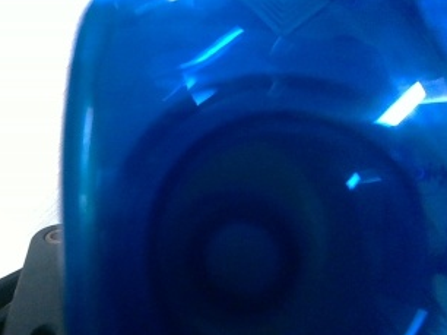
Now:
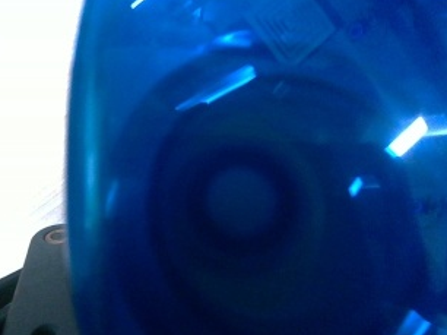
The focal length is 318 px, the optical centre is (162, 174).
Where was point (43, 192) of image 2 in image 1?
[42, 163]
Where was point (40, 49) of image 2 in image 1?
[34, 34]
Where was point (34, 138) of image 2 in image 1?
[32, 116]
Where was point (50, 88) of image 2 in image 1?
[45, 70]
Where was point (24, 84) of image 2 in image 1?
[21, 67]
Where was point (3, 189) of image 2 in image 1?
[7, 162]
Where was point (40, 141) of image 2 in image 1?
[38, 118]
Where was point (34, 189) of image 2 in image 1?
[34, 161]
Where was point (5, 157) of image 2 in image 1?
[7, 134]
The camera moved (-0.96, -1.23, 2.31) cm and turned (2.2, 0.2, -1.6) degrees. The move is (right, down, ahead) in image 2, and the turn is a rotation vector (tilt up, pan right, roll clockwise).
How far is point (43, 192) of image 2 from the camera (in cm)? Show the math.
In image 1: (42, 163)
Lens distortion: small
With the camera's turn undone = (42, 163) rotated by (-2.2, -0.2, 1.6) degrees = (41, 172)
Disparity in y = 172 - 192 = -20 px
Pixels from centre = 172 - 174 = -2 px
Depth = (focal length * move down - pixels from centre * move ahead) / disparity = (318 * (-1.23) - (-2) * 2.31) / (-20) = (-391.14 - (-4.62)) / (-20) = -386.52 / (-20) = 19.3 cm
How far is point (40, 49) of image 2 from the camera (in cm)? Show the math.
In image 1: (34, 34)
Lens distortion: small
With the camera's turn undone = (34, 34) rotated by (-2.2, -0.2, 1.6) degrees = (39, 45)
Disparity in y = 45 - 49 = -4 px, too small to triangulate
Estimated depth ≈ 24.0 cm
